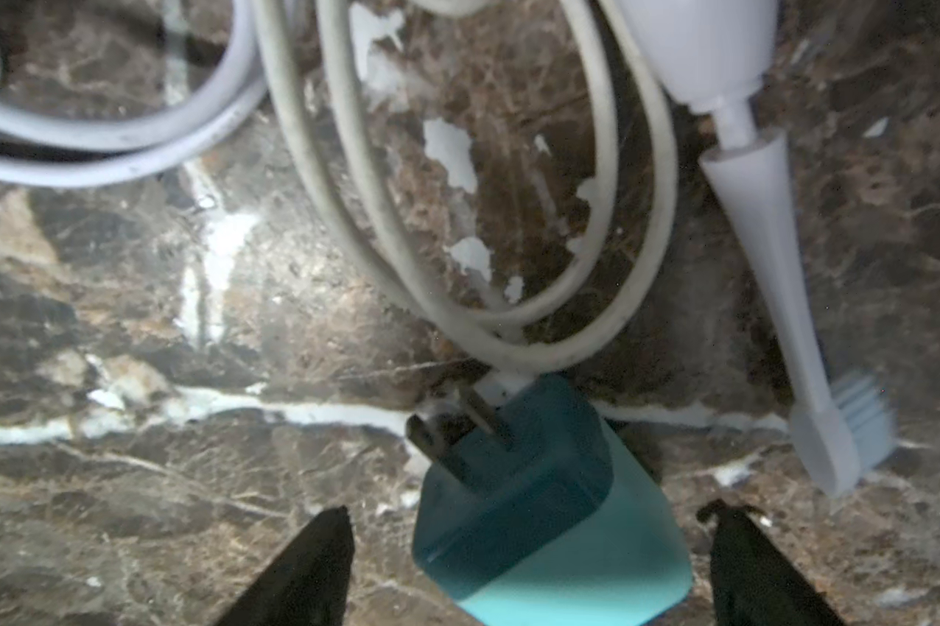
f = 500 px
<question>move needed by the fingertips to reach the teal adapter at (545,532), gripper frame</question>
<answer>right 0.3 cm; up 0.4 cm; back 0.3 cm</answer>
